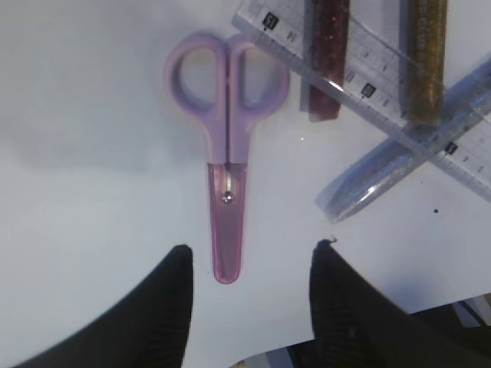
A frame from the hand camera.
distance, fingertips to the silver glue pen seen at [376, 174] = 9 centimetres
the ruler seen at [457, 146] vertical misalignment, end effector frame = 2 centimetres up
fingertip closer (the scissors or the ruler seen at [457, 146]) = the scissors
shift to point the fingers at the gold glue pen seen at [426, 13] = 7 centimetres to the right / 8 centimetres up
